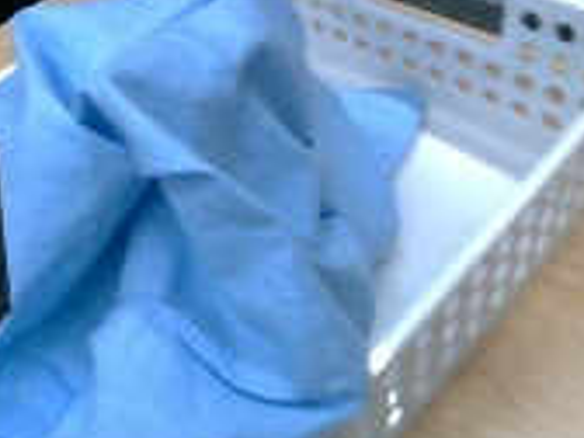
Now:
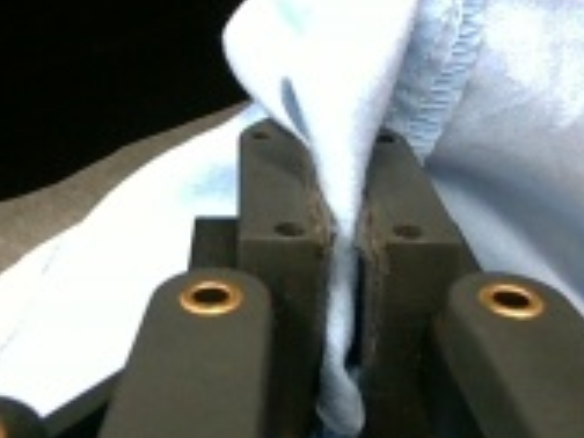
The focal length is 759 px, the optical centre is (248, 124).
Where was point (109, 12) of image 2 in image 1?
out of view
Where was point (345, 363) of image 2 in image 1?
moved
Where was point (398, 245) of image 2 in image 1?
moved
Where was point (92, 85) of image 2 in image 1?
out of view
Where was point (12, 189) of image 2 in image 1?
out of view
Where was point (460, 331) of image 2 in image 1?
on the gripper
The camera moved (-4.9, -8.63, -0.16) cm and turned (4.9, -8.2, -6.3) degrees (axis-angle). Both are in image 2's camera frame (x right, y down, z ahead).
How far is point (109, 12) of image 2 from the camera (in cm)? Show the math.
Same point in image 1: out of view, so can't triangulate
Depth by eye ≈ 125.7 cm
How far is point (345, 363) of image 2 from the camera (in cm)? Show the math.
Same point in image 1: it moved, so can't triangulate
Depth by eye ≈ 8.8 cm
